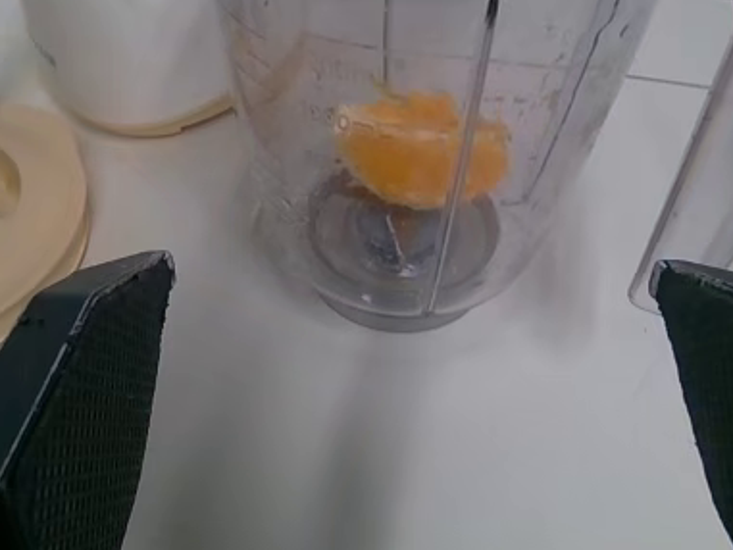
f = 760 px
Q: Tell me if the spot at pixel 218,256 is farther away than the spot at pixel 285,497.
A: yes
Q: does the spot at pixel 506,347 sit further than 40 cm away from the lens
A: no
Q: Estimate the distance that separates the spot at pixel 397,502 and the spot at pixel 285,497.
A: 3.6 cm
